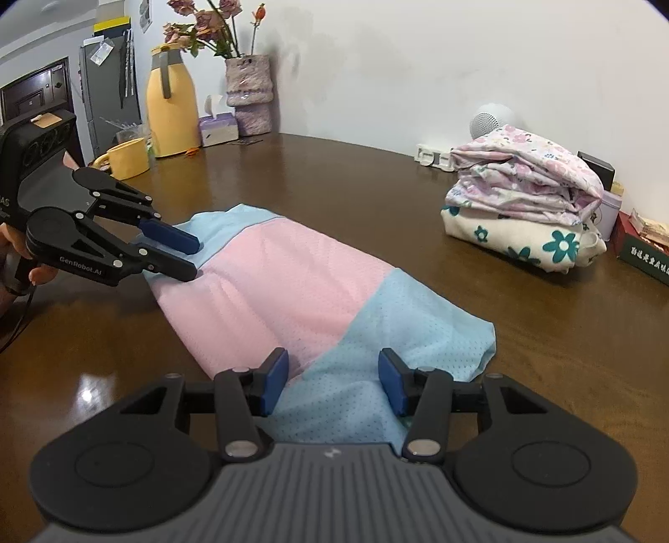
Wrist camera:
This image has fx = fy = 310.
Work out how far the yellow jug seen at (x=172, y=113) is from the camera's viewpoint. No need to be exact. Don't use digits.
Sixty-two centimetres.
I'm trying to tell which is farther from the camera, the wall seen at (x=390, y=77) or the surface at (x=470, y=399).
The wall seen at (x=390, y=77).
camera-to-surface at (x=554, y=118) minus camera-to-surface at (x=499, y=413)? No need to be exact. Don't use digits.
Twenty-seven centimetres.
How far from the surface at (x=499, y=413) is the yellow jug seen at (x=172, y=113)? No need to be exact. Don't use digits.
Eighty-five centimetres.
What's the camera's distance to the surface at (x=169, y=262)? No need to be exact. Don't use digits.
Twenty-two centimetres.
